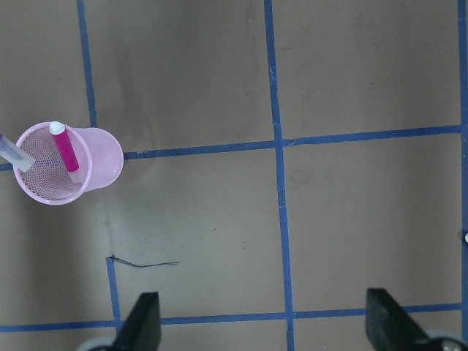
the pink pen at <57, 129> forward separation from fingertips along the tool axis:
20.1 centimetres
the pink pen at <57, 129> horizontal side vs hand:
left
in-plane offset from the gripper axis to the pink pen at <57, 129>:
19.6 centimetres to the left; 8.3 centimetres up
